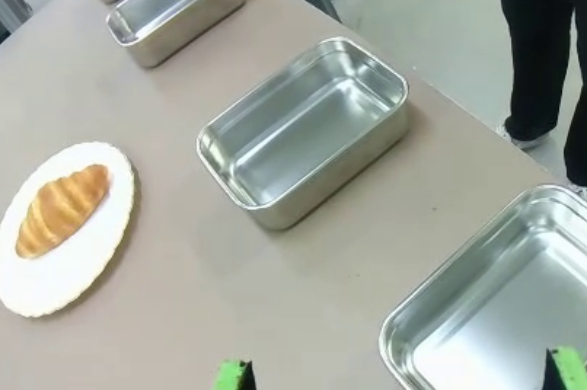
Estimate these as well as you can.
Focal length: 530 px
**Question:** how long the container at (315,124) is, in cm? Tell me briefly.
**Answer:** The longest side of the container at (315,124) is approximately 19.0 cm.

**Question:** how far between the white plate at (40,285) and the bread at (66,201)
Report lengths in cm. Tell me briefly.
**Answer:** Going straight from the white plate at (40,285) to the bread at (66,201) covers 9.8 cm.

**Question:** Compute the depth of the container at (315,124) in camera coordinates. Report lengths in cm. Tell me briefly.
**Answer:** Along the camera's viewing axis, the container at (315,124) is 52.3 cm out.

